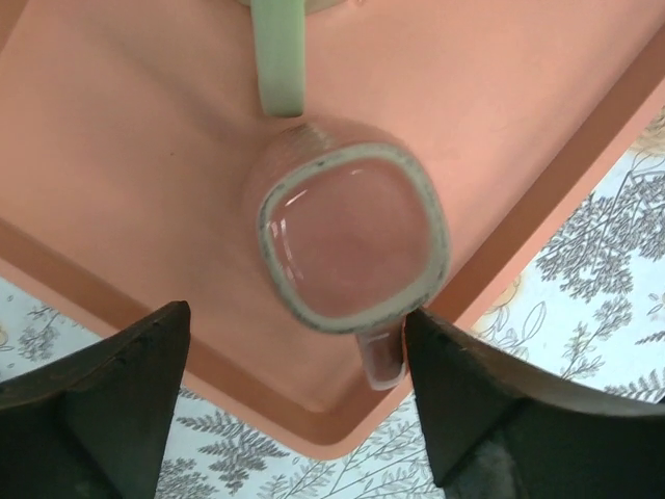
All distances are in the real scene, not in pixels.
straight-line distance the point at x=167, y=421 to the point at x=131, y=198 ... 4in
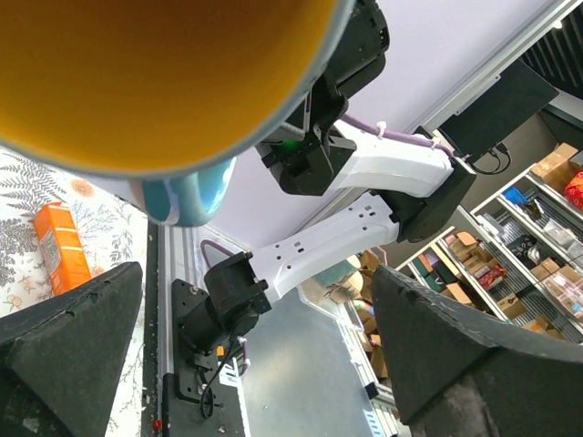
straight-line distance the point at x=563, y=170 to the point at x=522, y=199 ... 16in
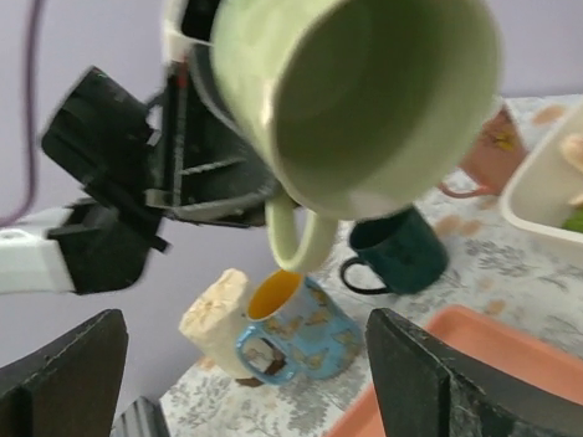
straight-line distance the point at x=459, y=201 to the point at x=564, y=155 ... 8in
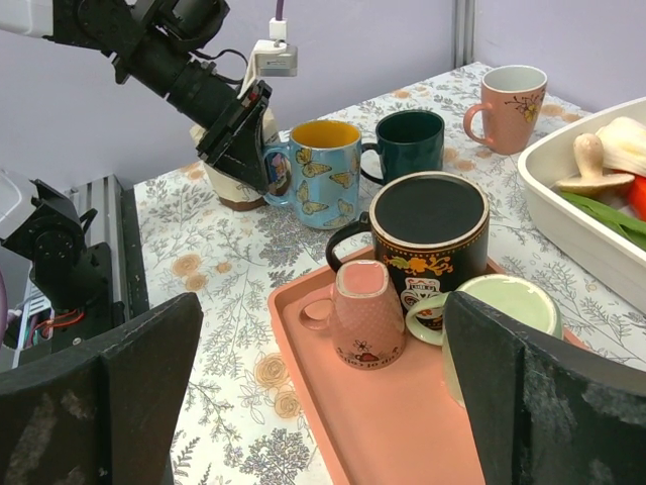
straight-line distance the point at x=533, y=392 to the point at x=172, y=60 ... 18in
